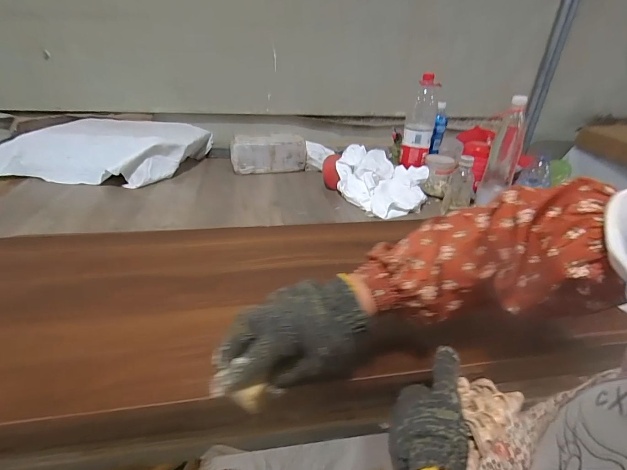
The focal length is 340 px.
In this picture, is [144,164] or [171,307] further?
[144,164]

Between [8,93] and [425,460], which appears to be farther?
[8,93]

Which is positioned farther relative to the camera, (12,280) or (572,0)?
(572,0)

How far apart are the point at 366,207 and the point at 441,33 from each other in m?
1.03

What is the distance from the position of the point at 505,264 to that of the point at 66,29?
1.46 m

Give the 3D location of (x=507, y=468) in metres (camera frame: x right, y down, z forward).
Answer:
(0.150, 0.181, 0.262)

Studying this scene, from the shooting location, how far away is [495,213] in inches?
12.85

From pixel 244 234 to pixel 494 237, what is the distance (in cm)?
41.1

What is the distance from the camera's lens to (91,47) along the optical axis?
1.20 m

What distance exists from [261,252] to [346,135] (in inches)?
40.11

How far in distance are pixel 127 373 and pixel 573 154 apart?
5.968 feet

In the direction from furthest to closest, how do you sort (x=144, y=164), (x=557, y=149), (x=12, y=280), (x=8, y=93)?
(x=557, y=149) > (x=8, y=93) > (x=144, y=164) > (x=12, y=280)

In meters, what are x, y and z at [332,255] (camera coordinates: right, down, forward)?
(0.032, 0.033, 0.553)

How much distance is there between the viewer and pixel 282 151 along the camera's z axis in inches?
41.71

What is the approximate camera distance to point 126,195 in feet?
2.95

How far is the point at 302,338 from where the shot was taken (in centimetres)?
29.2

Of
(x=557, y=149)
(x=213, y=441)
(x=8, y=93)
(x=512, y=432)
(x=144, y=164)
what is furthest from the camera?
(x=557, y=149)

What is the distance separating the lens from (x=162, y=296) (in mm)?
457

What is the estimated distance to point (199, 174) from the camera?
3.500 feet

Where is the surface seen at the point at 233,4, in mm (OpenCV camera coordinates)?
(-278, -802, 1178)

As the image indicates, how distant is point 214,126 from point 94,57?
0.47 meters

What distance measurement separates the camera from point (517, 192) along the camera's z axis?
0.33m

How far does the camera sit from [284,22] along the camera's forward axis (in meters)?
1.25
